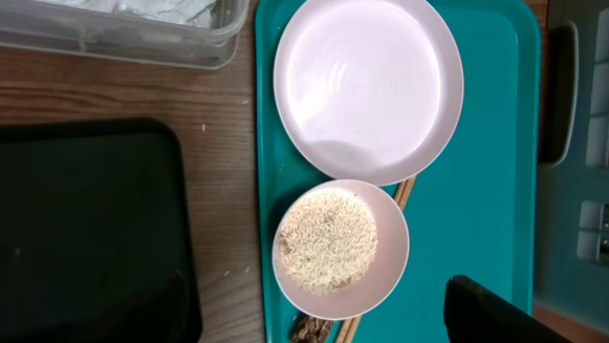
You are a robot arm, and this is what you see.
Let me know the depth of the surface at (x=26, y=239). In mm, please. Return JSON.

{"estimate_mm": 270}

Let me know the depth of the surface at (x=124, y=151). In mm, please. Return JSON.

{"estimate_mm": 280}

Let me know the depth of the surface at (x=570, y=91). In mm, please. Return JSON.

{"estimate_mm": 352}

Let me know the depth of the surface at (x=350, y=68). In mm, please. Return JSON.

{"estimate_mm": 315}

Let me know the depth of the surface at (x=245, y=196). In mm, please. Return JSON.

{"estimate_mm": 310}

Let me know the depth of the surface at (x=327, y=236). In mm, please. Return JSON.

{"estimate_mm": 313}

